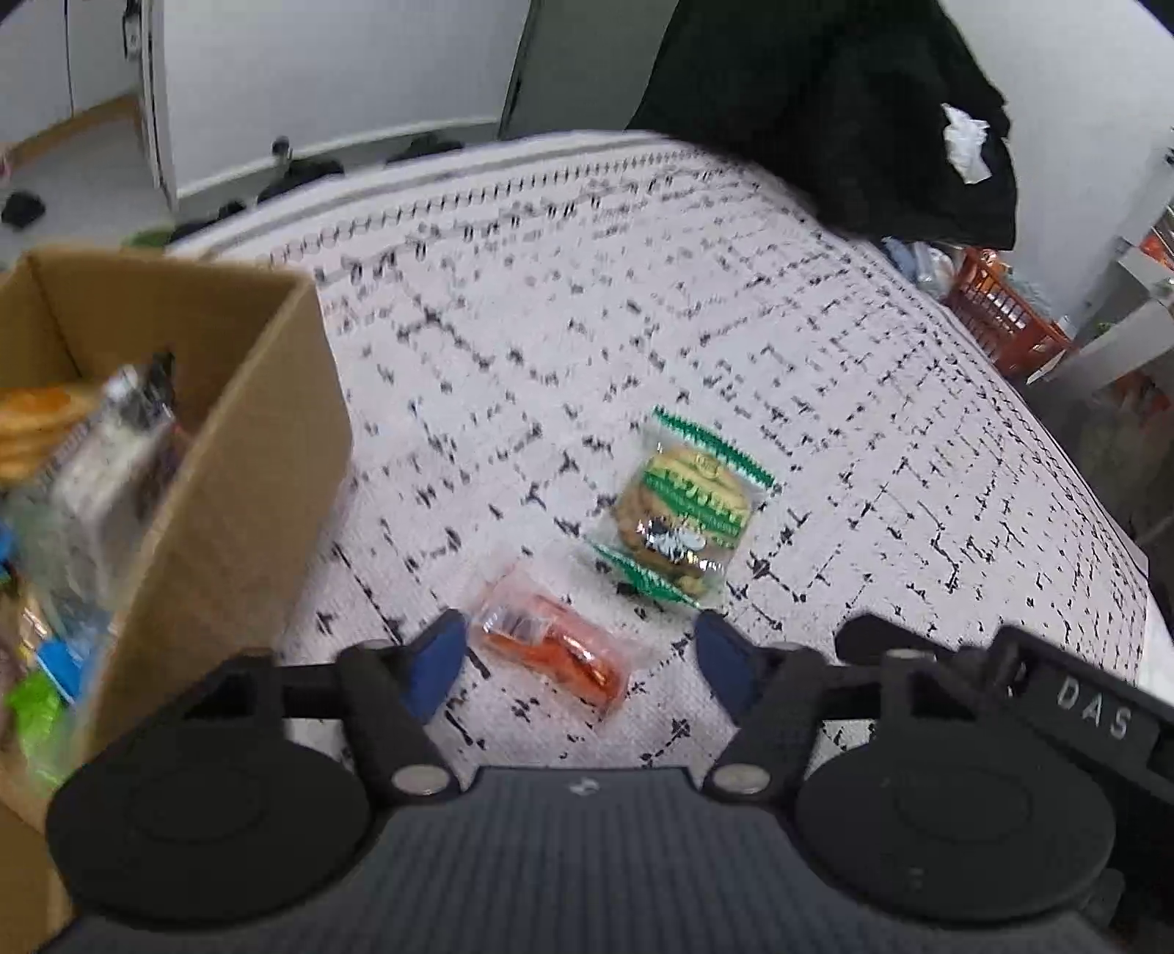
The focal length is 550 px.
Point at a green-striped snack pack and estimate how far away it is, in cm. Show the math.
Location: (679, 521)
Edges: (626, 485), (739, 544)
Size in the image = √((739 - 626)² + (544 - 485)²) = 127 px
Real size ≈ 4.9 cm
Depth = focal length · real size / size in the image = 550 · 4.9 / 127 = 21.2 cm
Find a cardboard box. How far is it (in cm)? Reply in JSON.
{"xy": [218, 571], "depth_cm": 10.7}
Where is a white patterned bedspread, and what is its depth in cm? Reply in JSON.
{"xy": [515, 299], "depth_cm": 27.5}
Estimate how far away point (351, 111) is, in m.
0.97
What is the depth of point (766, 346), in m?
0.30
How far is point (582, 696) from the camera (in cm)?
17.3
